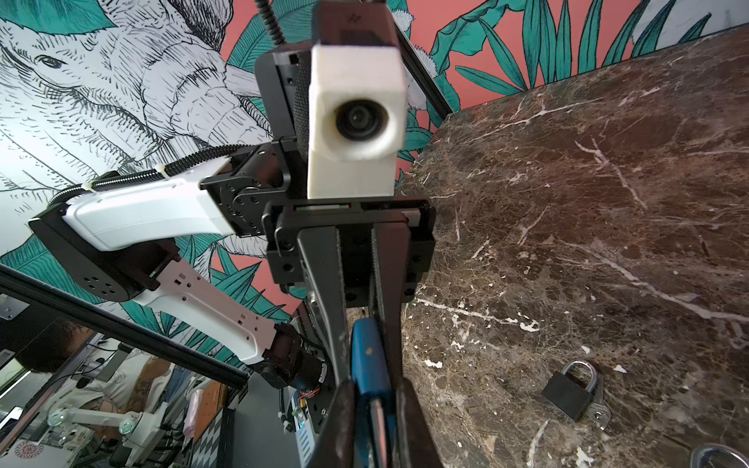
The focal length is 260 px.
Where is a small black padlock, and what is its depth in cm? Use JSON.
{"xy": [563, 392], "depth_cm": 24.9}
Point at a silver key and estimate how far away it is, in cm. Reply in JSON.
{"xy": [597, 412], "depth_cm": 23.3}
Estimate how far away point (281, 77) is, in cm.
17.4
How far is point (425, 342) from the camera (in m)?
0.406
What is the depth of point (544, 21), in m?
0.510
